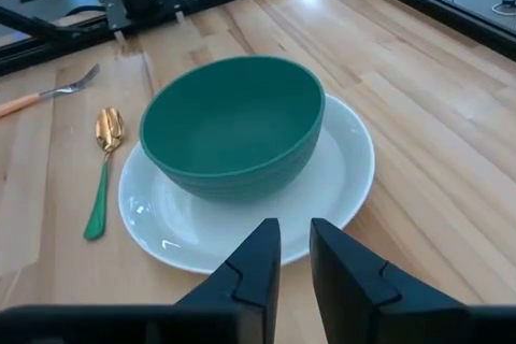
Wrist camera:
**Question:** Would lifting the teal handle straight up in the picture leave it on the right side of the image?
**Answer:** No

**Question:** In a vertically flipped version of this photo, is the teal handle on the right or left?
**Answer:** Left

